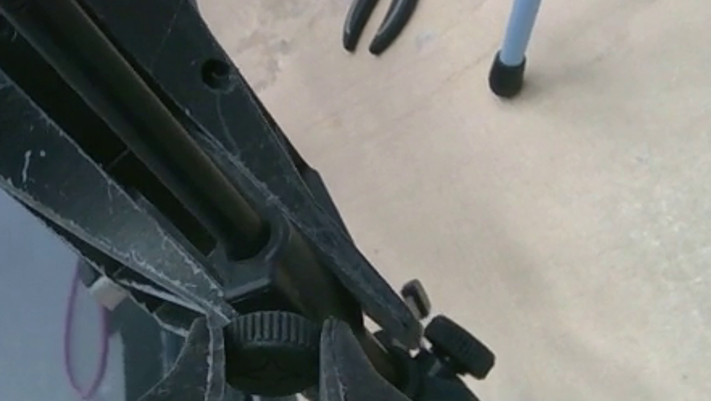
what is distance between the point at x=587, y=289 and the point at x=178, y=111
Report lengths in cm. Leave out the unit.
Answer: 24.5
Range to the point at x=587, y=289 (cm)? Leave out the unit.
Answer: 35.0
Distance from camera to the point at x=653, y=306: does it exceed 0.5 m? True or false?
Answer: false
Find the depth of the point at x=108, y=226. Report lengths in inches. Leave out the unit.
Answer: 6.4
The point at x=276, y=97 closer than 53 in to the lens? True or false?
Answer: true
